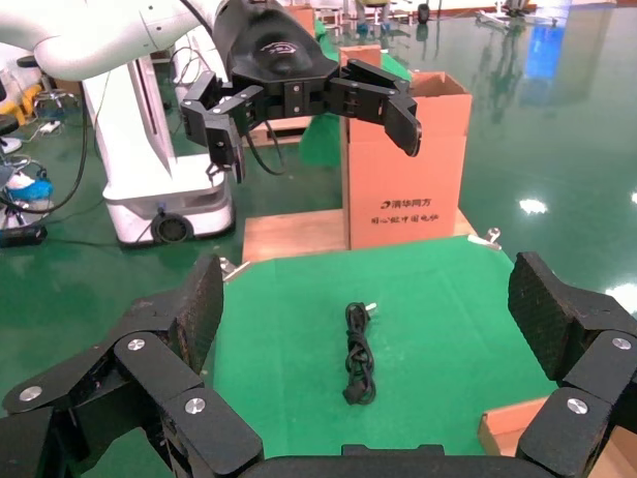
The scene depth at the tall carton at column 404, row 174 is 1.55 metres.
The estimated depth of the point at column 72, row 287 from the camera is 2.09 metres.
When the point at column 24, row 372 and the point at column 156, row 226 are compared by camera distance, the farther is the point at column 156, row 226.
From the viewpoint of this photo, the point at column 56, row 147 is 3.47 metres away.
Relative to the camera, the point at column 116, row 270 sits at a depth of 2.17 metres.
The point at column 506, row 31 lies at roughly 5.27 metres from the camera.
In this image, the depth of the point at column 176, row 210 is roughly 2.23 metres.
